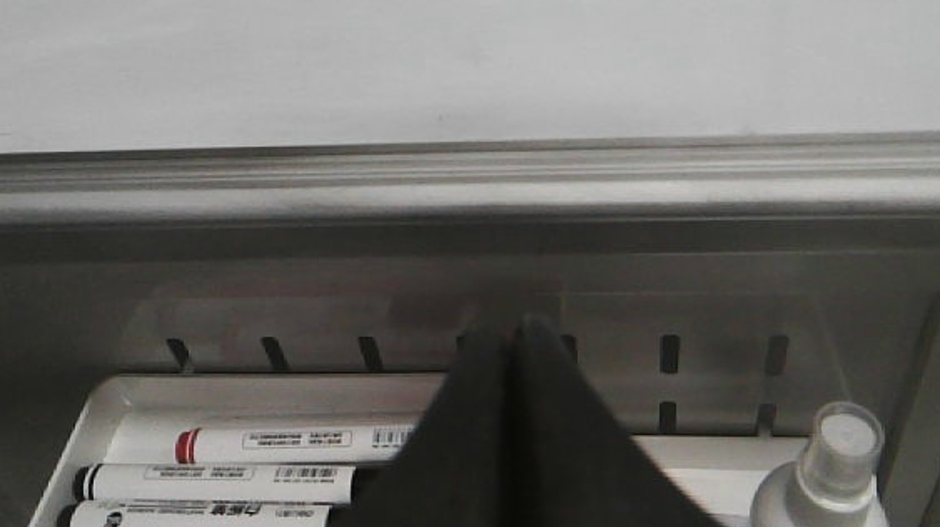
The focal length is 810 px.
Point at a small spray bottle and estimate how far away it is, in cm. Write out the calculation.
Pixel: (822, 504)
Opposite edges: (757, 489), (877, 489)
Apparent span = 877 - 757 = 120 px
Real span ~ 3.7 cm
Depth = focal length * real span / apparent span = 810 * 3.7 / 120 = 25.0 cm
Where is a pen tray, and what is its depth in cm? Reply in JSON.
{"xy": [70, 461], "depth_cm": 32.6}
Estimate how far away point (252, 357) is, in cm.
35.0
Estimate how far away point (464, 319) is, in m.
0.331
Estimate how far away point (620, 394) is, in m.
0.359
